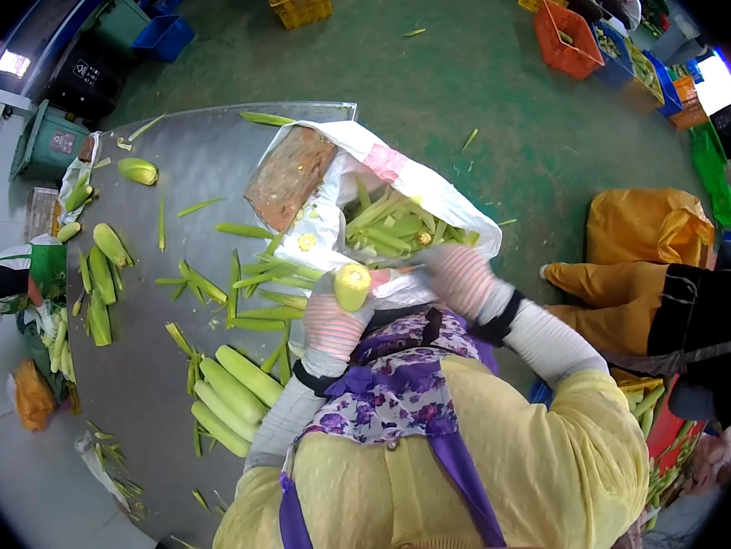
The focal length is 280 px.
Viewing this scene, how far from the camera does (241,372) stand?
0.568 meters

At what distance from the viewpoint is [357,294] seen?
39.2 cm

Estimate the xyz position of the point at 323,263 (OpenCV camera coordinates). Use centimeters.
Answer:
(-8.8, -2.2, 58.1)

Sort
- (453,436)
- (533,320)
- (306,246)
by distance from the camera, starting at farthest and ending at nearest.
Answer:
(306,246) > (533,320) > (453,436)

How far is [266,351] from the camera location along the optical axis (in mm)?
611

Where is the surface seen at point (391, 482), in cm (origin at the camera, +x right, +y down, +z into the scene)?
(2.5, 17.7, 19.0)

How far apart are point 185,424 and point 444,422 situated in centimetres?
80.8

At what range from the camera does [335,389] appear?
334mm

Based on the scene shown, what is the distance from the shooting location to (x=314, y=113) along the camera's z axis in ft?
1.889

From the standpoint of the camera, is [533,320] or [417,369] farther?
[533,320]

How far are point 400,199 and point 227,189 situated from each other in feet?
1.511

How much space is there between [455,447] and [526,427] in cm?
6.6

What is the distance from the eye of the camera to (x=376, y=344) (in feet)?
1.620

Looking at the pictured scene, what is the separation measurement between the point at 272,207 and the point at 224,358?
0.365m

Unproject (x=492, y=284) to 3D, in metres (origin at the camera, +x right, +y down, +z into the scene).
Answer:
(0.182, 0.014, 0.373)

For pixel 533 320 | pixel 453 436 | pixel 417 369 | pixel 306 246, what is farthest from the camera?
pixel 306 246

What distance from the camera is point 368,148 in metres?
0.535

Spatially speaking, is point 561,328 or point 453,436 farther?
point 561,328

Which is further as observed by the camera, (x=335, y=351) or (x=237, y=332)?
(x=237, y=332)

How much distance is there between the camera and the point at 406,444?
0.220 m

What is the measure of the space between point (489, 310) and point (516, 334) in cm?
5.6

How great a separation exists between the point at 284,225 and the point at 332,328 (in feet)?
0.904

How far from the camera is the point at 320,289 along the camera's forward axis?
0.402 metres
